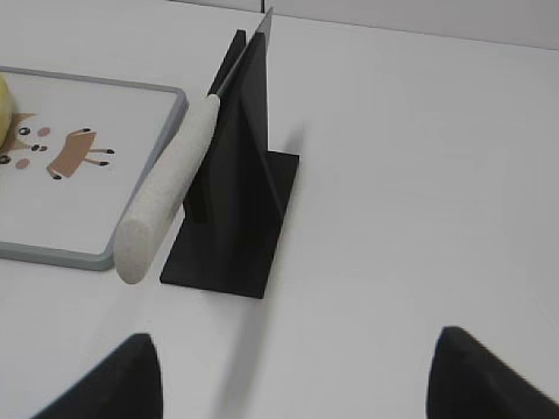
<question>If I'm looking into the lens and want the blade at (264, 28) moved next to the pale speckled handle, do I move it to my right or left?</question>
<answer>Right.</answer>
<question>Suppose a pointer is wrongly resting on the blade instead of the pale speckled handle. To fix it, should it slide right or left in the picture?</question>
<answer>Left.</answer>
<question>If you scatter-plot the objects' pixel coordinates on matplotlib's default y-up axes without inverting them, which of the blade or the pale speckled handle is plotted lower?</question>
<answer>The blade.</answer>
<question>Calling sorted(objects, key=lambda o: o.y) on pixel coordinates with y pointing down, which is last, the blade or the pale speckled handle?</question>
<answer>The pale speckled handle.</answer>
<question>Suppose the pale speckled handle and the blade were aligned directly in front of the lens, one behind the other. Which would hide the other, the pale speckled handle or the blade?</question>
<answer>The pale speckled handle.</answer>
